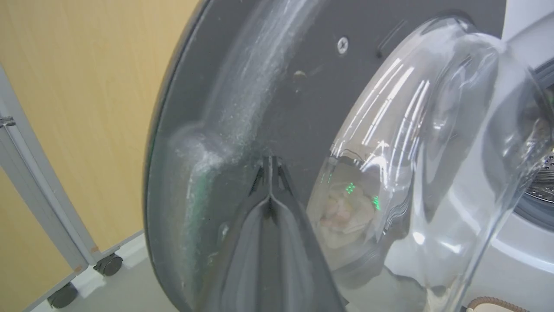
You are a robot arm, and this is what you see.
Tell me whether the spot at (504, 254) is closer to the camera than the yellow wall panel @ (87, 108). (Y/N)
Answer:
Y
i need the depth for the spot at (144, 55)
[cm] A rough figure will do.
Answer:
around 51 cm
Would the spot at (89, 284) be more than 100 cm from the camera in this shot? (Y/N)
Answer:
N
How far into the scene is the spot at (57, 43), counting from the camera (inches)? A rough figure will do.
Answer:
around 16 in
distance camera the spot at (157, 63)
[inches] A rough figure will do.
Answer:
around 21 in
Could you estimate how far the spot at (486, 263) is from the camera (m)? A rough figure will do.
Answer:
around 0.42 m
